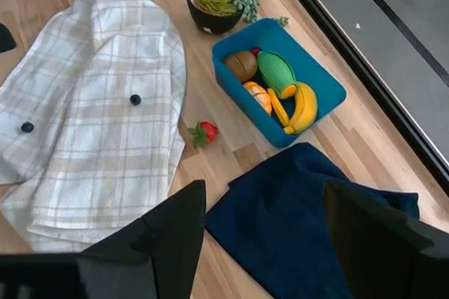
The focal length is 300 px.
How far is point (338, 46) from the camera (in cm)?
55.6
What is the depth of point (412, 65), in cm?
176.3
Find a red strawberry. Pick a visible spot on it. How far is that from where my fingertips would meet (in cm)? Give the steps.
Where the fingertips would meet: pixel (269, 191), depth ≈ 10.9 cm
Red strawberry: pixel (204, 131), depth ≈ 41.9 cm
Ahead = object depth − fingertip depth = 41.9 − 10.9 = 31.0 cm
Right of the fingertips ≈ -6.1 cm
Down from the fingertips ≈ -3.2 cm
Straight-line distance = √(ahead² + right² + down²) = √(31.0² + (-6.1)² + (-3.2)²) = 31.8 cm
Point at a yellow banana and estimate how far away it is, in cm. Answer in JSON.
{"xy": [302, 120], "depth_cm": 45.0}
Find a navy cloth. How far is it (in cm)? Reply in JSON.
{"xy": [266, 219], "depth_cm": 40.4}
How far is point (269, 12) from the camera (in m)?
0.575
